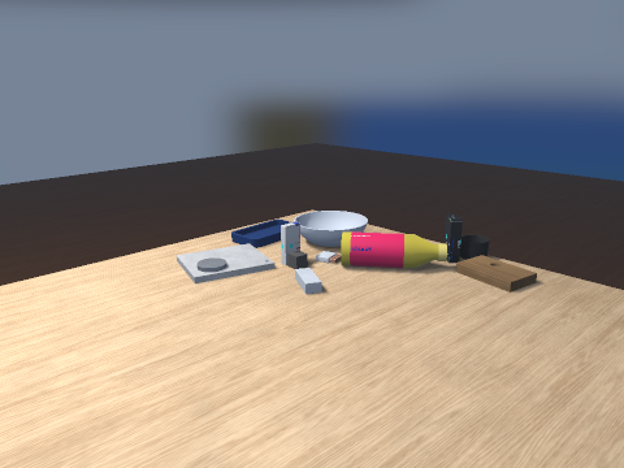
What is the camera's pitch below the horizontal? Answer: About 17 degrees.
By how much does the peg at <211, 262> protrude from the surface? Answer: About 0.7 centimeters.
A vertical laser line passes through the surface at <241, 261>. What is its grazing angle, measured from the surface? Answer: About 89 degrees.
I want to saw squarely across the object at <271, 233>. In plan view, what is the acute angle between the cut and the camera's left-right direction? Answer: About 43 degrees.
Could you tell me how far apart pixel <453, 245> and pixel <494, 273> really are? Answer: About 10.2 centimeters.
